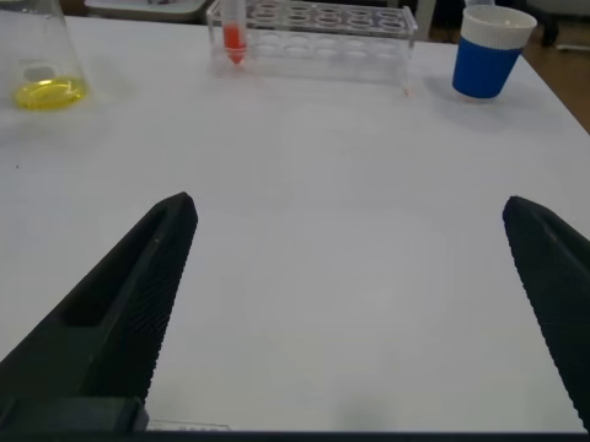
How far away from the viewer does pixel <554, 408> sit? [meters]
Roughly 0.217 meters.

What's the z-distance of pixel <428, 226> from the camera? [meters]
About 0.321 meters.

I'd like to know the distance between pixel <7, 306> and pixel <554, 408>. [meters]
Roughly 0.339 meters in a straight line.

Estimate, in the real 3D scene, the distance from pixel <546, 34> to pixel <294, 391>. [meters]
Close to 3.231 meters.

is pixel <247, 34> more distant from the lens than pixel <546, 34>
No.

